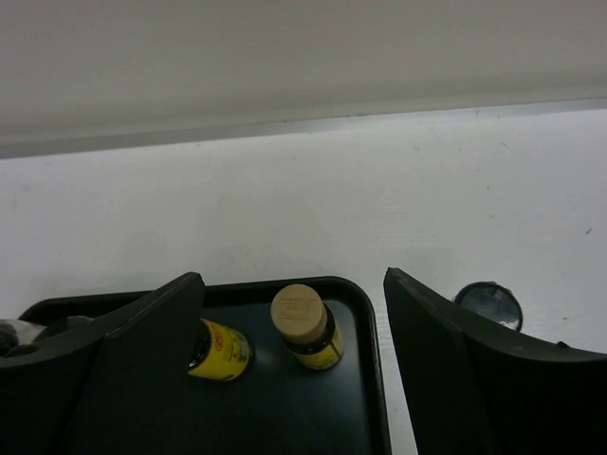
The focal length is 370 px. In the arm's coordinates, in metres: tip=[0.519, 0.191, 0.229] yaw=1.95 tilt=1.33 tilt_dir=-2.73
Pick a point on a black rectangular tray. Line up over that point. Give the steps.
Black rectangular tray: pixel (283, 408)
Going straight down, the gripper lands at: (308, 310)
Error right in the picture ≈ -0.041 m
Error up in the picture ≈ -0.043 m
Picture right, in the arm's axes = (cos(yaw), sin(yaw)) = (cos(1.95), sin(1.95)) = (-0.370, 0.929)
Picture up, in the arm's axes = (-sin(yaw), cos(yaw)) = (-0.929, -0.370)
Move = error right * picture right + error up * picture up = -0.041 * (-0.370, 0.929) + (-0.043) * (-0.929, -0.370) = (0.055, -0.022) m
New position = tip + move = (0.519, 0.191) + (0.055, -0.022) = (0.574, 0.169) m
Length of the move = sqrt(0.055^2 + (-0.022)^2) = 0.059 m
Lined up before moving (within 0.02 m)? 0.059 >= 0.02, so no
